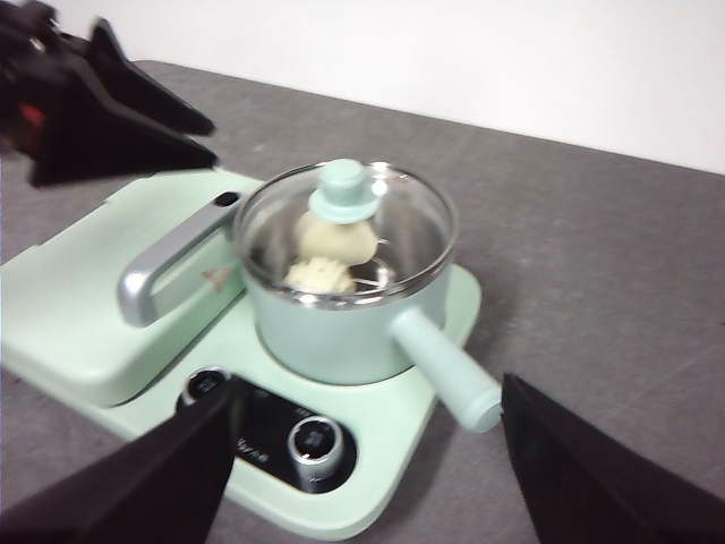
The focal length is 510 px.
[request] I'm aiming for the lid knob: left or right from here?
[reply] The answer is left.
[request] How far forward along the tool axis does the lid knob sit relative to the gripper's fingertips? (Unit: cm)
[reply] Still 22.3 centimetres.
